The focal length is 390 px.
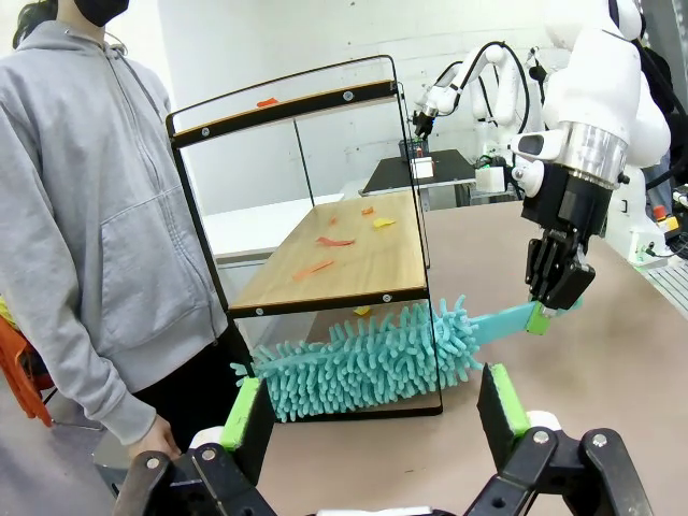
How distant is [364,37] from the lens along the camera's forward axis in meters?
3.10

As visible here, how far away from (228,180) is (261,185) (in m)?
0.45

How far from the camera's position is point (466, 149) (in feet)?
10.62

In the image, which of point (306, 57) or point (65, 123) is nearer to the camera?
point (65, 123)

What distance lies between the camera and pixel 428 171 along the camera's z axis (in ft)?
7.08

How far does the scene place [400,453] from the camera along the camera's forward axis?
0.36 meters

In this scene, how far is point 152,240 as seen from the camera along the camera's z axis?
50.6cm

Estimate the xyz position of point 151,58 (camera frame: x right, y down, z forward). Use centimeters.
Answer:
(-94.5, -100.1, 155.4)

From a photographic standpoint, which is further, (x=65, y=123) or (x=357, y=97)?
(x=65, y=123)

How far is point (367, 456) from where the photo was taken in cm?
36.8

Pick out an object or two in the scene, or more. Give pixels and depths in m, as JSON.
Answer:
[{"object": "grey hoodie", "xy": [98, 195], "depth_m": 0.433}, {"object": "teal duster", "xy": [366, 360], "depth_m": 0.410}, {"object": "shelf", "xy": [323, 258], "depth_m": 0.461}]

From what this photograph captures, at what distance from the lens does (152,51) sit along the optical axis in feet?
5.07

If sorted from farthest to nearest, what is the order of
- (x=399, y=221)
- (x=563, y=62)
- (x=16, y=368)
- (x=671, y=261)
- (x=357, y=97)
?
1. (x=563, y=62)
2. (x=16, y=368)
3. (x=671, y=261)
4. (x=399, y=221)
5. (x=357, y=97)

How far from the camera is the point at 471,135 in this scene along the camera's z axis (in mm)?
3185

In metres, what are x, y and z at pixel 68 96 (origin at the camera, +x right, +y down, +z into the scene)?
(-0.361, -0.219, 0.384)

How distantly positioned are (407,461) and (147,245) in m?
0.43

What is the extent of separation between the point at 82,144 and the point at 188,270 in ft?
0.84

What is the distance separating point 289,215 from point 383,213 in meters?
0.90
